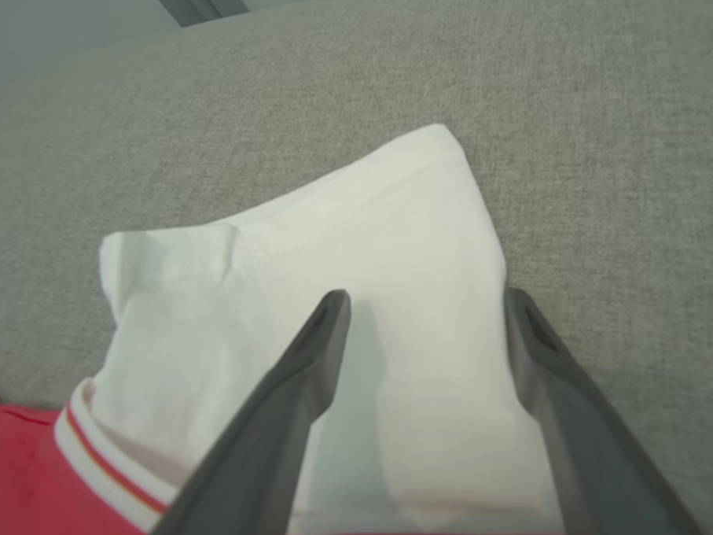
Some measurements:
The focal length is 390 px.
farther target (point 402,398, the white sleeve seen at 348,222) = the white sleeve seen at 348,222
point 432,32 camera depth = 13.5 centimetres
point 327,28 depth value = 16.0 centimetres
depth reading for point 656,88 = 9.7 centimetres
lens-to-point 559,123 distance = 10.5 centimetres
